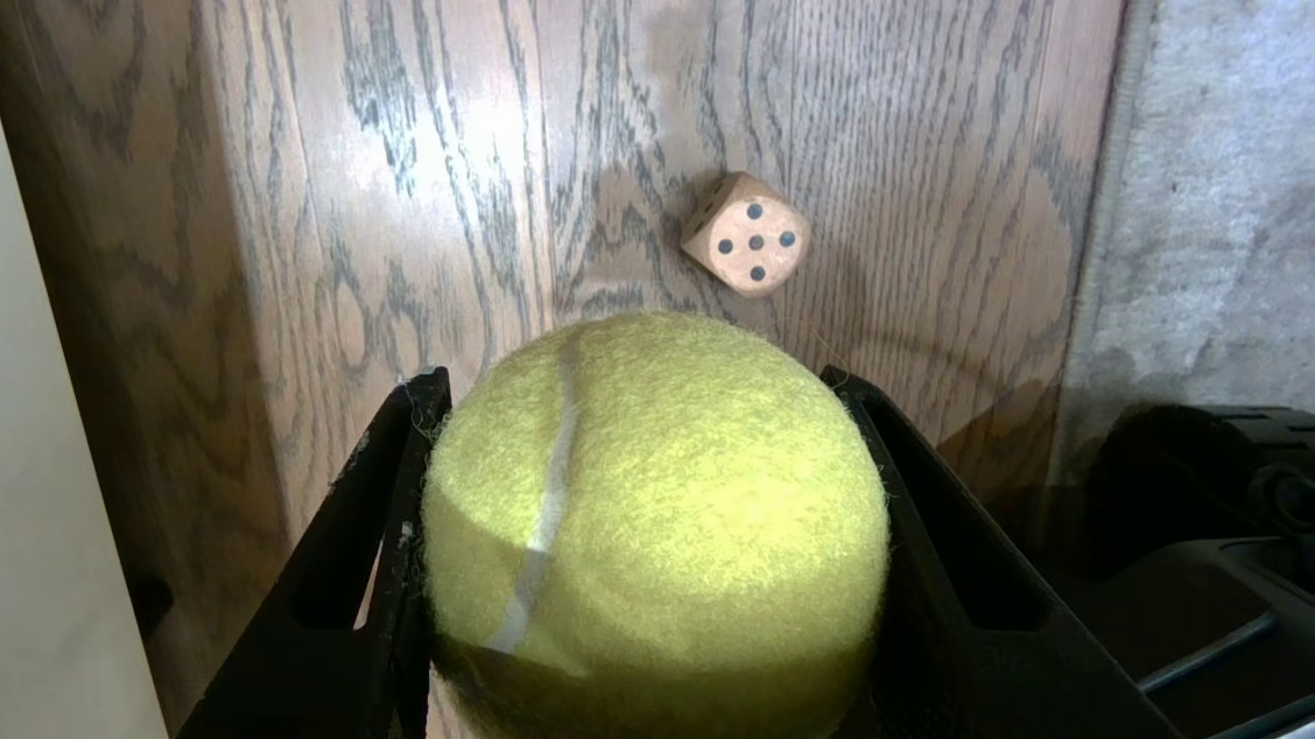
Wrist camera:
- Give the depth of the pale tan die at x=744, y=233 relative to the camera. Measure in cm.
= 36.9
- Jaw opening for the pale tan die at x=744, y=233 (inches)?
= 2.2
